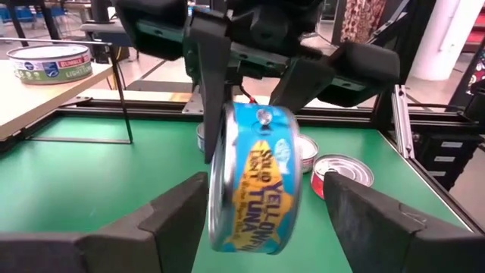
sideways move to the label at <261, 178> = 3 mm left
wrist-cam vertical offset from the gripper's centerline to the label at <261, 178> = 4 mm up
